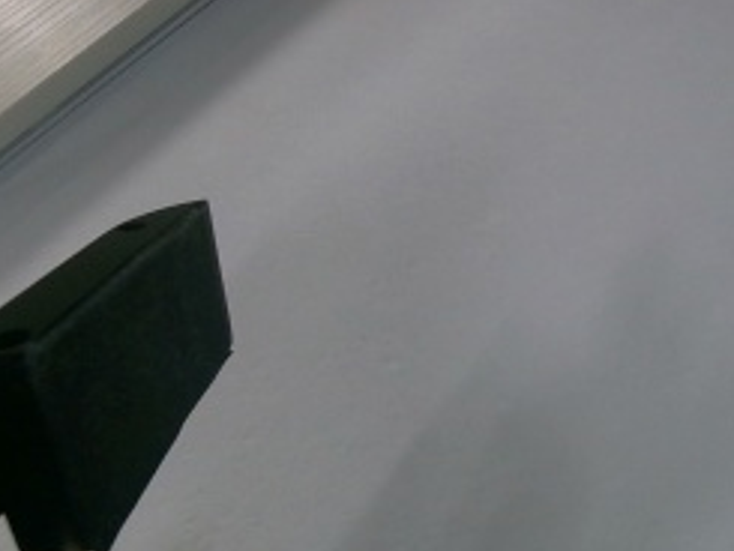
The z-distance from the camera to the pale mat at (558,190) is 17 cm.
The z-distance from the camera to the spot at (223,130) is 21 cm.
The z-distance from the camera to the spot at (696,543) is 12 cm.
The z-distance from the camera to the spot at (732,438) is 13 cm.
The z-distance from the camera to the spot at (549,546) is 13 cm.
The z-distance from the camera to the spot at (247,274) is 18 cm.
